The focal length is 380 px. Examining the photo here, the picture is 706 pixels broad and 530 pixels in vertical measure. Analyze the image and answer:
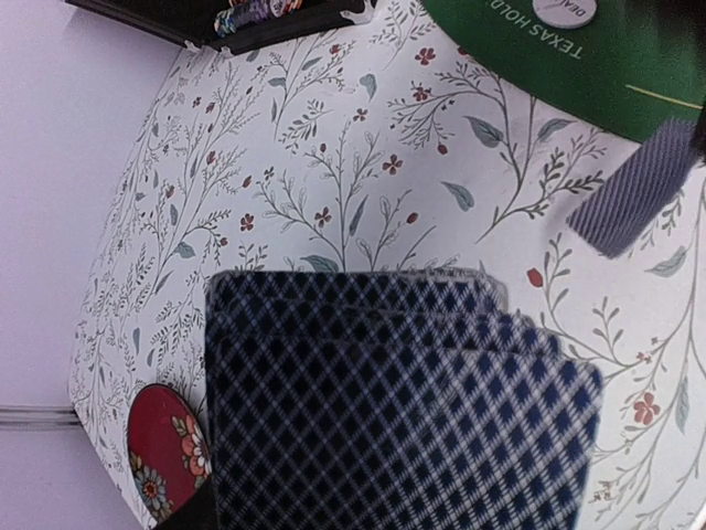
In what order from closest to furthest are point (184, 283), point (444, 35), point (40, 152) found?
point (444, 35) → point (184, 283) → point (40, 152)

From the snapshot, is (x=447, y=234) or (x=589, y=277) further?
(x=447, y=234)

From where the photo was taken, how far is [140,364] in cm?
36.5

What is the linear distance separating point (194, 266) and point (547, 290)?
29.8 centimetres

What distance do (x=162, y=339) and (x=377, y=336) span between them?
0.36 m

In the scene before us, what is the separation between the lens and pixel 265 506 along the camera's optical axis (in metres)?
0.05

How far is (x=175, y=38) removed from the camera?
1.157 ft

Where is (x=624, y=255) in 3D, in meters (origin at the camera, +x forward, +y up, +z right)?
(0.163, 0.002, 0.146)

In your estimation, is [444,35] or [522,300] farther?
[444,35]

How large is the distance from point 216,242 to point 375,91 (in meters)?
0.19

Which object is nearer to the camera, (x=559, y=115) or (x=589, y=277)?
(x=589, y=277)

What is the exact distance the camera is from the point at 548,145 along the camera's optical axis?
194mm

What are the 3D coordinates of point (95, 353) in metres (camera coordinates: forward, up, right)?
(0.438, -0.132, -0.360)

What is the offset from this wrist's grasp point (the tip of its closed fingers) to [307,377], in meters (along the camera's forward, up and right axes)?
(-0.042, 0.035, -0.006)

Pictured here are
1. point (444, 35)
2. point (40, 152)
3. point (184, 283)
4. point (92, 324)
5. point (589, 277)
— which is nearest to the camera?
point (589, 277)

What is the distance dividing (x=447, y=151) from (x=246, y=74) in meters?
0.26

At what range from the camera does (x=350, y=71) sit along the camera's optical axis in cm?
28.5

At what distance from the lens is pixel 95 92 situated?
16.04 inches

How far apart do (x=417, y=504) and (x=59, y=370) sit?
0.68 m

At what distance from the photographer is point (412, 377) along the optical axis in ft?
0.15

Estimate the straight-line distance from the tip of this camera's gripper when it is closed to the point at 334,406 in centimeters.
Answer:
5.4

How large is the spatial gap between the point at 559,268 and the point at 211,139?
0.35 metres

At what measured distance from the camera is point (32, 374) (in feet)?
1.44

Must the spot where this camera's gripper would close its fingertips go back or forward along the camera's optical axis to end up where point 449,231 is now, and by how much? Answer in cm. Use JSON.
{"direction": "forward", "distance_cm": 12.5}

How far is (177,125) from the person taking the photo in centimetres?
42.1

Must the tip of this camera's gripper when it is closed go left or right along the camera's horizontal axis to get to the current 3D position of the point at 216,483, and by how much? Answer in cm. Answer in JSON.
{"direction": "left", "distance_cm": 2.3}

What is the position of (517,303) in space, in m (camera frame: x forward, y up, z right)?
(0.190, -0.023, 0.091)
